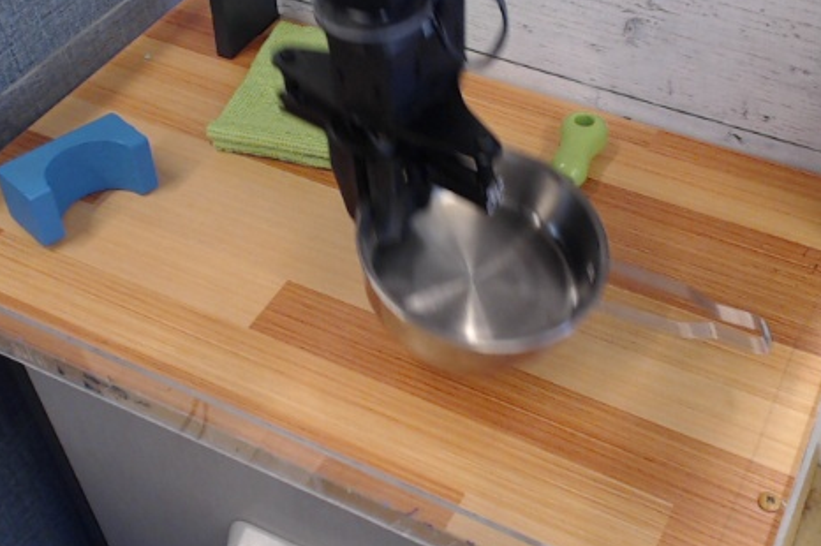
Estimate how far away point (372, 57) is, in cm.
36.1
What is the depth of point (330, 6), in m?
0.354
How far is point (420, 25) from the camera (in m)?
0.354
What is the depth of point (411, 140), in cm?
38.2
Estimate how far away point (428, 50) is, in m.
0.377
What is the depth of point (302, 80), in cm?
40.1
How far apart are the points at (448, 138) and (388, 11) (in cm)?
5.3
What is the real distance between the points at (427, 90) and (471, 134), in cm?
2.5
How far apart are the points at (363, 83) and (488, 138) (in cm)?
4.8
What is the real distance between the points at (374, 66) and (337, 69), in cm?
2.0
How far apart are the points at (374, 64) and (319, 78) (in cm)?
4.5
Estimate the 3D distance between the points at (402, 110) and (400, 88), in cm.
1.0
